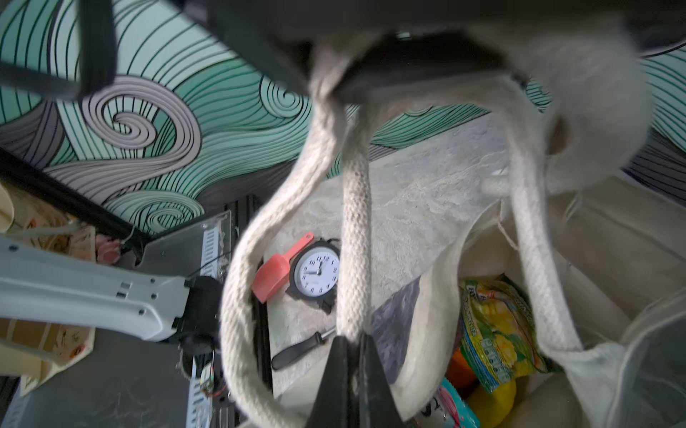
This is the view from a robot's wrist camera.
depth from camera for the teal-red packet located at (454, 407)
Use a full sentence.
The camera sees the teal-red packet located at (454, 407) at a depth of 234mm.
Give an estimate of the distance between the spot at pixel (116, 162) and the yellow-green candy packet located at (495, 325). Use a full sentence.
The actual distance between the spot at pixel (116, 162) and the yellow-green candy packet located at (495, 325) is close to 699mm.
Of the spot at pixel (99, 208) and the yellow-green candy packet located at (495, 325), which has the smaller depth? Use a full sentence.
Of the yellow-green candy packet located at (495, 325) and the spot at pixel (99, 208), the one nearer the lens is the yellow-green candy packet located at (495, 325).
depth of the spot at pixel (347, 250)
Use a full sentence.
The camera sees the spot at pixel (347, 250) at a depth of 97mm.
